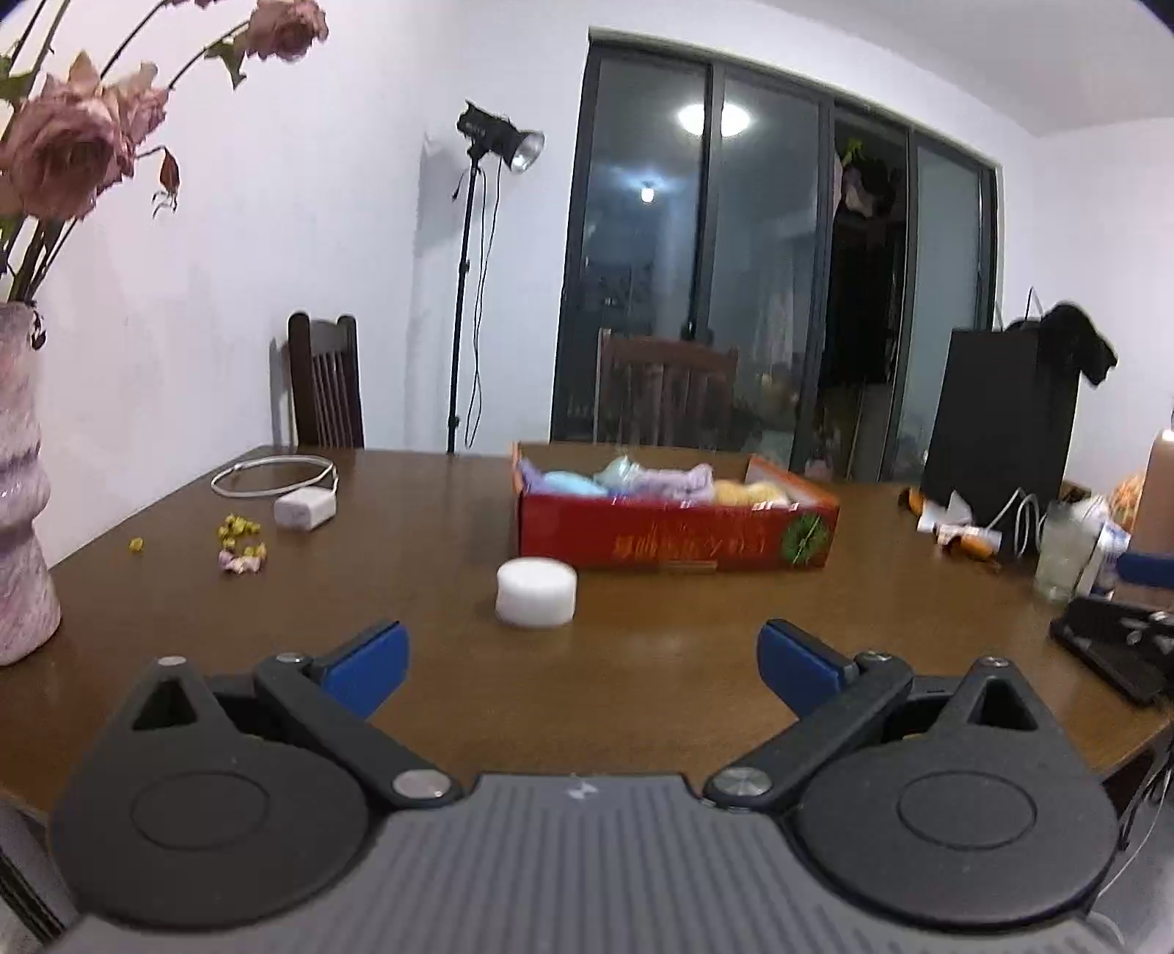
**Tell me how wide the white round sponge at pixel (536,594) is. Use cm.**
6cm wide.

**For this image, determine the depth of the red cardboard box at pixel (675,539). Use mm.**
That's 501mm.

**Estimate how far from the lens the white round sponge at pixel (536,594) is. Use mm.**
387mm or so.

